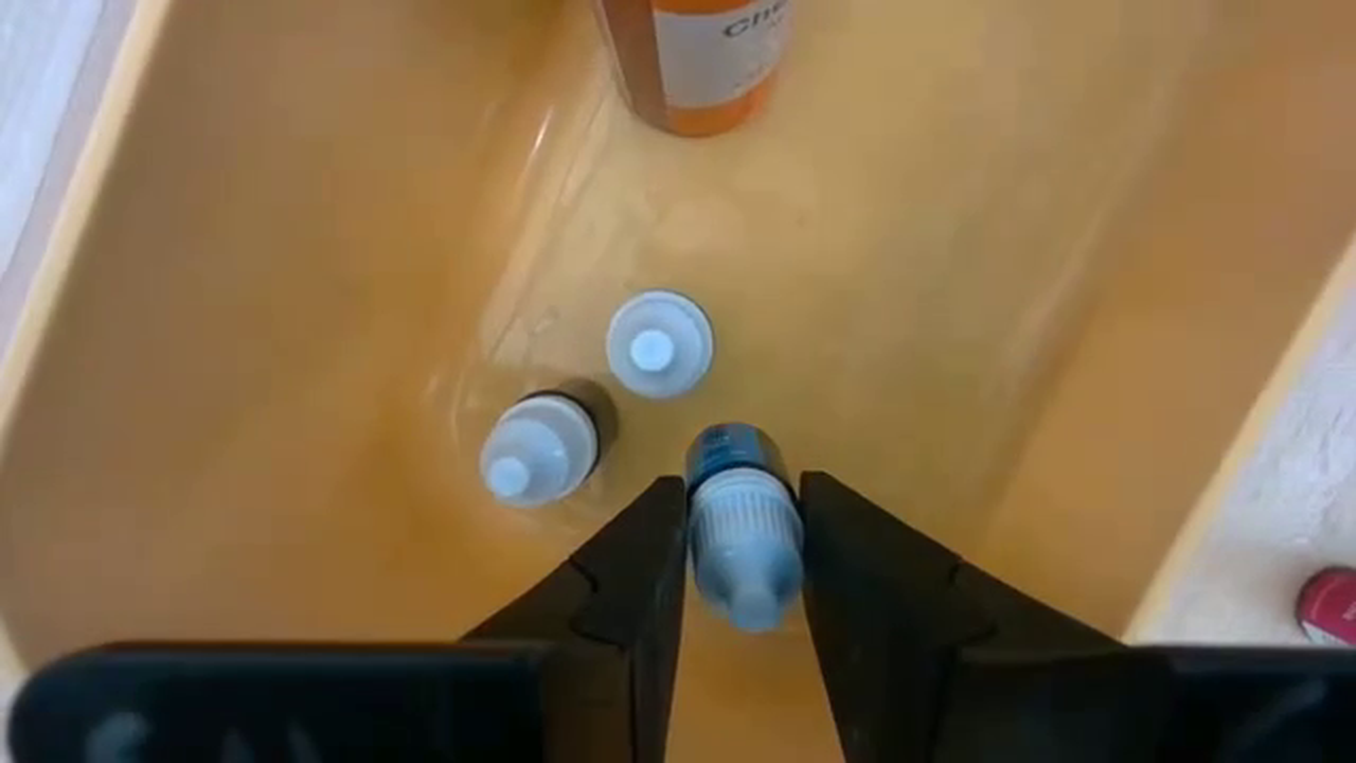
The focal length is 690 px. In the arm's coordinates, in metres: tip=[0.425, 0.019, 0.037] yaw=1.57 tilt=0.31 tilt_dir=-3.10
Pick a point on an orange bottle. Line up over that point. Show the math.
Orange bottle: at (693, 45)
Spot straight below the gripper: (747, 507)
Offset right in the image ≈ -0.009 m
Offset up in the image ≈ 0.067 m
Image right, in the arm's axes = (cos(yaw), sin(yaw)) = (cos(1.57), sin(1.57)) = (0.001, 1.000)
Image up, in the arm's axes = (-sin(yaw), cos(yaw)) = (-1.000, 0.001)
Move = offset right × image right + offset up × image up = -0.009 × (0.001, 1.000) + 0.067 × (-1.000, 0.001) = (-0.067, -0.009) m
Goal = tip + move = (0.425, 0.019) + (-0.067, -0.009) = (0.358, 0.010) m
Distance to move = √((-0.067)² + (-0.009)²) = 0.068 m
Lined up before moving (within 0.02 m)? 0.068 ≥ 0.02, so no
